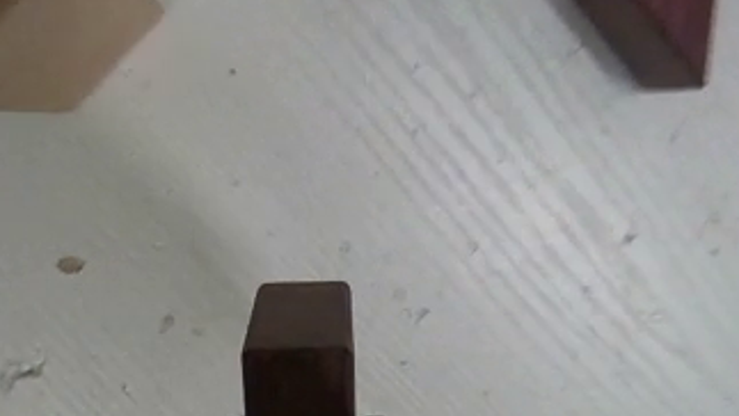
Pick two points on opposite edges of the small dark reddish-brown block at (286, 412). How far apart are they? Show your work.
Physical span ~ 1.5 cm
Edge pixels: (246, 414), (354, 411)
Span in pixels = sqrt((354 - 246)**2 + (414 - 411)**2) = 108 px
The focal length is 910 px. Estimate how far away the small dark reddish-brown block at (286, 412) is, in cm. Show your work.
Depth = focal length * physical span / span in pixels = 910 * 1.5 / 108 = 12.6 cm
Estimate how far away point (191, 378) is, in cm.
20.7
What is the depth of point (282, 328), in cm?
12.9
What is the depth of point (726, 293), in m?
0.214
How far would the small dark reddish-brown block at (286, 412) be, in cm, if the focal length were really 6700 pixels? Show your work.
Depth = focal length * physical span / span in pixels = 6700 * 1.5 / 108 = 93.1 cm
